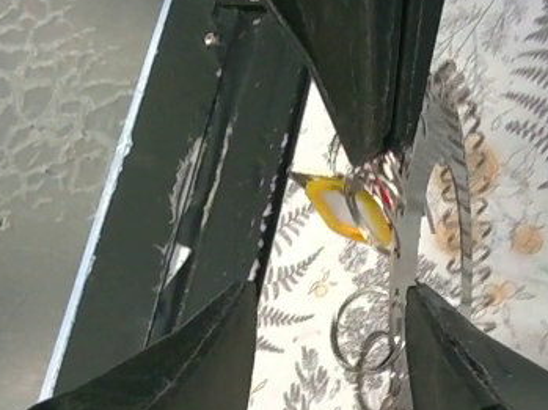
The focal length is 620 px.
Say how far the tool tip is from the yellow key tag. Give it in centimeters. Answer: 2.3 cm
